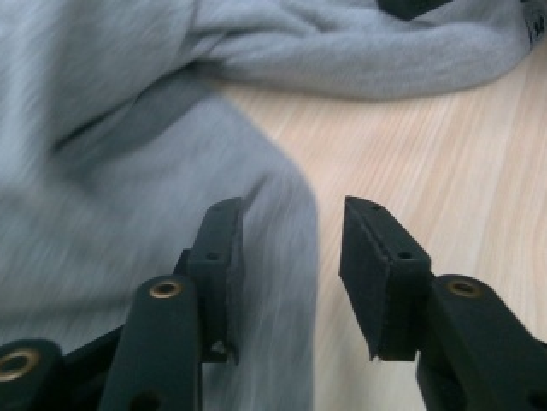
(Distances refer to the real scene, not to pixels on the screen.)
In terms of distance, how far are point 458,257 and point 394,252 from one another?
0.09 meters

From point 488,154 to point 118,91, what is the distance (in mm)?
162

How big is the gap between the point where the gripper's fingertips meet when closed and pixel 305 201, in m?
0.03

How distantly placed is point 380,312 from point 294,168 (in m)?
0.08

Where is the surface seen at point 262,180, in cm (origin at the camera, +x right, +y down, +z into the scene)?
(-0.4, -0.9, 13.8)

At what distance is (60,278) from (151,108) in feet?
0.26

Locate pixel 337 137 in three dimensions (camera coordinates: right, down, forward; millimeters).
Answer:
(28, -30, 166)

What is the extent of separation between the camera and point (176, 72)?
0.17 m

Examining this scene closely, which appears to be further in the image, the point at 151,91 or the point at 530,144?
the point at 530,144

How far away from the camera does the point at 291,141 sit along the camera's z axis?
0.527 ft

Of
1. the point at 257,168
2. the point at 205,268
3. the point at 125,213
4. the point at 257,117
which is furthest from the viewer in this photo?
the point at 257,117

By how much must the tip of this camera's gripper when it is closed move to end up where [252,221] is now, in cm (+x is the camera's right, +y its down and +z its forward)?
(-1.2, -0.2, 1.1)

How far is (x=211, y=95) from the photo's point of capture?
0.17m

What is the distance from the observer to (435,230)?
15.2cm

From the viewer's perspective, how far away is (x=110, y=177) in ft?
0.40

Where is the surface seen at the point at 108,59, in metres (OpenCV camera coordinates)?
(-0.060, -0.053, 0.133)

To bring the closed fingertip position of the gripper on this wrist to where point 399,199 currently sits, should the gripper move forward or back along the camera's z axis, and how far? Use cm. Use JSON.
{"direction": "forward", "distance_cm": 4.2}

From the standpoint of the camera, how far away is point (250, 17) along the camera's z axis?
170 millimetres

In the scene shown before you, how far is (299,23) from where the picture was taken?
17.6 centimetres

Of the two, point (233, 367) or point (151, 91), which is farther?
point (151, 91)

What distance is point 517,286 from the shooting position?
0.15 metres

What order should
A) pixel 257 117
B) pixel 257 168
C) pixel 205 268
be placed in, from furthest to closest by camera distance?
pixel 257 117 > pixel 257 168 > pixel 205 268

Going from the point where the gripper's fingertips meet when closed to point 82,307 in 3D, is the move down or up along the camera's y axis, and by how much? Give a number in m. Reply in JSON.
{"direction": "down", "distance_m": 0.019}

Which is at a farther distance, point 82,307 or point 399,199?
point 399,199

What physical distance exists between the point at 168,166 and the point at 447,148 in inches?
4.91

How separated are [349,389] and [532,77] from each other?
19.4cm

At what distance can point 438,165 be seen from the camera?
6.59 inches
